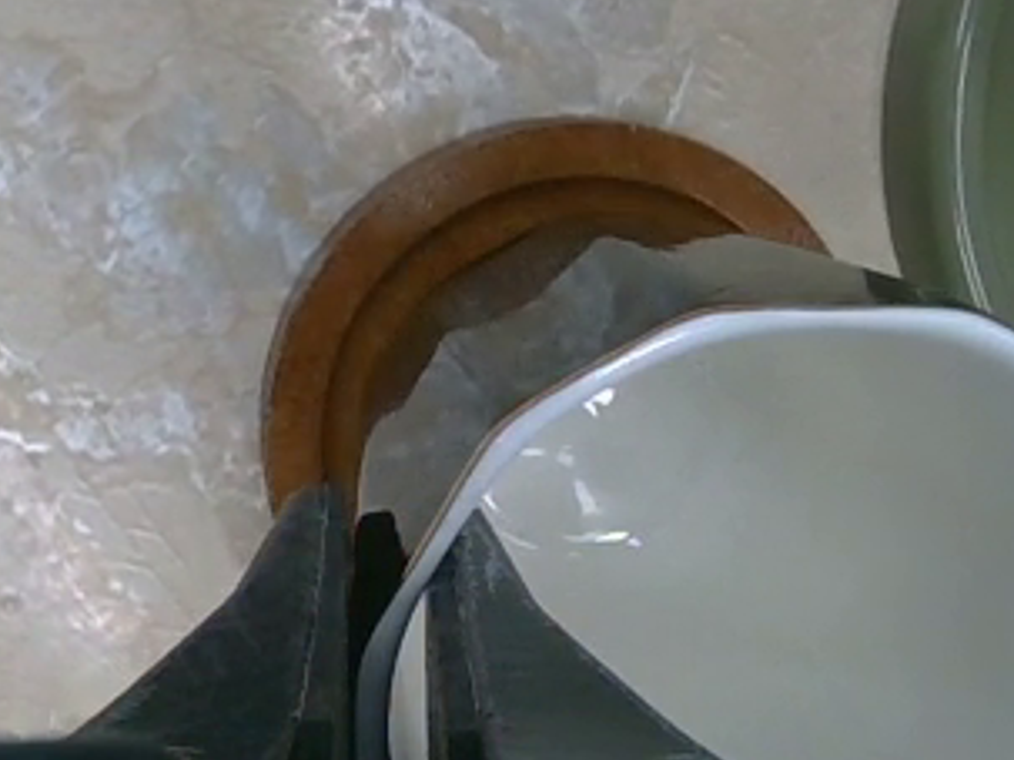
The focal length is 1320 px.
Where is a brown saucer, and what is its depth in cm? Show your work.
Pixel: (540, 189)
Endpoints: (264, 392), (714, 154)
Span in pixels = sqrt((714 - 264)^2 + (392 - 154)^2) = 509 px
Physical span ≈ 8.7 cm
Distance from the camera = focal length * physical span / span in pixels = 1320 * 8.7 / 509 = 22.6 cm
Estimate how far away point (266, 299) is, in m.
0.231
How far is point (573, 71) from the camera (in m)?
0.228
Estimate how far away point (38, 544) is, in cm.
23.7
